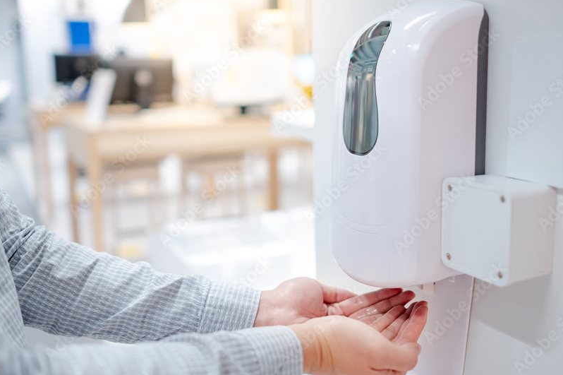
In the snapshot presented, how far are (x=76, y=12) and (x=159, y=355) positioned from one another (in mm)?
8136

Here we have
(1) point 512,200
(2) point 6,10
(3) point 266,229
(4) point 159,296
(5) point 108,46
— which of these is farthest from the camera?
(2) point 6,10

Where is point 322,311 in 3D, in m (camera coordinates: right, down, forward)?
(0.06, 0.17, 0.76)

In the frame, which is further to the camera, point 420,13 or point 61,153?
point 61,153

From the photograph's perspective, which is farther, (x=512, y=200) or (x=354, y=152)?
(x=354, y=152)

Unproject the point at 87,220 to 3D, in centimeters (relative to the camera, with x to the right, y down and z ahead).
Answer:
(-145, 25, 395)

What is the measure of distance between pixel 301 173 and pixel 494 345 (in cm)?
486

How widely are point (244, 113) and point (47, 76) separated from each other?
6.43 metres

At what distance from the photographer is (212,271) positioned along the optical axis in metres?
1.13

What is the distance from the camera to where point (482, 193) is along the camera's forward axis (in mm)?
525

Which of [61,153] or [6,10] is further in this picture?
[6,10]

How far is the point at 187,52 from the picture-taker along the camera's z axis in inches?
198

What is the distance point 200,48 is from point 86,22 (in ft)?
12.1

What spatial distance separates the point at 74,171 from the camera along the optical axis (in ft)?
12.2

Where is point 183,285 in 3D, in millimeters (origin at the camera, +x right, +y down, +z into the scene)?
(-135, 134, 727)

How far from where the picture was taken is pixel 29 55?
27.3 feet

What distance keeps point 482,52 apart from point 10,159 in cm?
697

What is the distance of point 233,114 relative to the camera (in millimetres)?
3346

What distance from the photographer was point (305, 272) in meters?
1.11

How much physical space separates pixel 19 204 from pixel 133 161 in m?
1.57

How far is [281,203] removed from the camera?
14.4ft

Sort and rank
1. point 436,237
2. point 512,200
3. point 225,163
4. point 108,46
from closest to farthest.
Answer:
point 512,200 < point 436,237 < point 225,163 < point 108,46

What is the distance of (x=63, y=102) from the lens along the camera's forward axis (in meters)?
4.79
